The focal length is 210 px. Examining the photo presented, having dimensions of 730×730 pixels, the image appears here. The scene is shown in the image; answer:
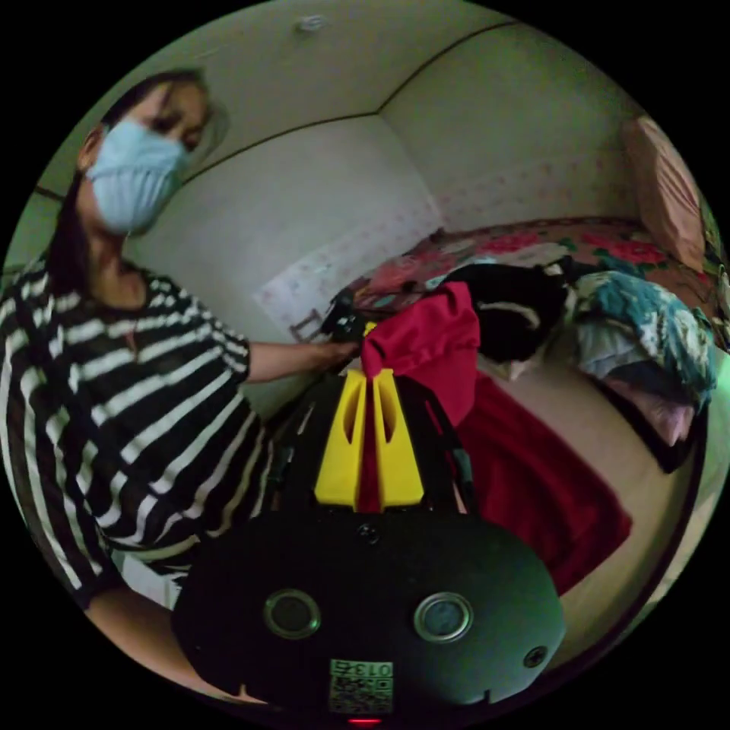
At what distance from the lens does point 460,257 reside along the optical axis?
1.502 m

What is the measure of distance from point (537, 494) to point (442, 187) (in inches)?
125.89

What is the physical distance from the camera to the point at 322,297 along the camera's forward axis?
2260mm

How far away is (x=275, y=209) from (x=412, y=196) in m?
1.708

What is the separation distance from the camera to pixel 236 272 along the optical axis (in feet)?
5.887

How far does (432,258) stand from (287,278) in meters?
1.484

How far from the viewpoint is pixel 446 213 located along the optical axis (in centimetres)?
230.6

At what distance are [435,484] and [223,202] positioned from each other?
2668 mm

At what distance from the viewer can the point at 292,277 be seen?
6.742 ft

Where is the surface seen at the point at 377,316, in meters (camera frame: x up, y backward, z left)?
(0.381, -1.442, -0.064)

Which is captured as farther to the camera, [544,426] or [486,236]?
[486,236]

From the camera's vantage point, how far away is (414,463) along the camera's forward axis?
2.72 inches

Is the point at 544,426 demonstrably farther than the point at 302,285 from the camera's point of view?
No

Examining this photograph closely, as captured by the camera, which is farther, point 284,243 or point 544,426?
point 284,243

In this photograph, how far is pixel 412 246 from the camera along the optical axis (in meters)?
2.455

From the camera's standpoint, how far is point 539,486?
0.257m

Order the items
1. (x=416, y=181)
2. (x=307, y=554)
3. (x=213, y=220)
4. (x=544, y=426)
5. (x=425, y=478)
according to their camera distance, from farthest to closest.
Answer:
(x=416, y=181) > (x=213, y=220) > (x=544, y=426) > (x=425, y=478) > (x=307, y=554)

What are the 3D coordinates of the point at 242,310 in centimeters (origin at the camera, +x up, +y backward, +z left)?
(64.0, -195.8, 130.6)

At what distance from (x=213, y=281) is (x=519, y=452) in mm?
2548

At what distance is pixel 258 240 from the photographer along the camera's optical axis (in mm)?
1763

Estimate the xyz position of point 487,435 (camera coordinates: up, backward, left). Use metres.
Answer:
(-0.125, -0.375, -0.235)

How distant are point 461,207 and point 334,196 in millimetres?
1562

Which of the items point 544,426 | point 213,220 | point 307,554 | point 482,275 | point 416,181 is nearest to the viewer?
point 307,554
